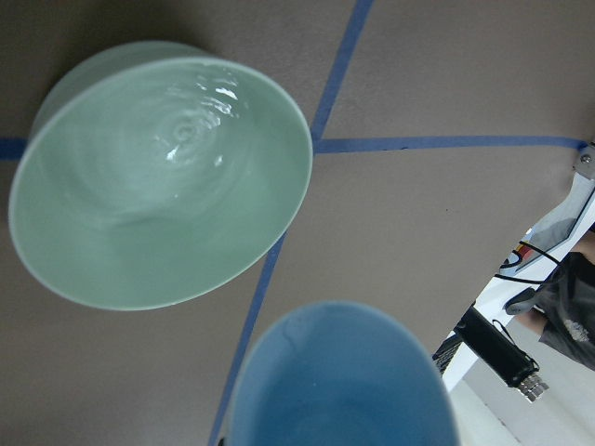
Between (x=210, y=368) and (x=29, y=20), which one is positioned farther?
(x=210, y=368)

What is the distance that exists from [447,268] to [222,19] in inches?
15.54

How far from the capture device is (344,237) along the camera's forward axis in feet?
1.086

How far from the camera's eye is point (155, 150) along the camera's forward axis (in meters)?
0.194

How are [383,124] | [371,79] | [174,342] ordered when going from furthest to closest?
[174,342] → [383,124] → [371,79]

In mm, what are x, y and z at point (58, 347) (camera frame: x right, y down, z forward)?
(-138, 73, 247)

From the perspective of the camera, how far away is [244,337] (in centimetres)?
35.1

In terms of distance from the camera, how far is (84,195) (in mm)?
188

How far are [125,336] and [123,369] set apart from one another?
0.037 metres

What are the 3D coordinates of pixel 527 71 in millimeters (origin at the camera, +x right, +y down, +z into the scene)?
(169, -111, 315)

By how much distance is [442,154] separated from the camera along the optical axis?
1.076 ft

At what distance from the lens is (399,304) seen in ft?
1.570

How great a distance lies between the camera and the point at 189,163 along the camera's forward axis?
0.682ft

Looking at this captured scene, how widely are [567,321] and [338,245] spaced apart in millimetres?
1435

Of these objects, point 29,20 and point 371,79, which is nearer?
point 29,20

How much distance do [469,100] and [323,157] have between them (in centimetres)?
12.2

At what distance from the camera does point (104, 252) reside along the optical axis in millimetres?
197

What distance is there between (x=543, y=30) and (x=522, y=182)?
18.6 centimetres

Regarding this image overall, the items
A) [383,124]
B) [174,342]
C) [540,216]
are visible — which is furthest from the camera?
[540,216]

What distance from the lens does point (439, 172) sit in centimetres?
34.2

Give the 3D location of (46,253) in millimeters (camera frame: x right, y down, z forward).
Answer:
(-95, 12, 162)

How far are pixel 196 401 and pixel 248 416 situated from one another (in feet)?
0.848

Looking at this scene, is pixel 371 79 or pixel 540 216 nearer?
pixel 371 79
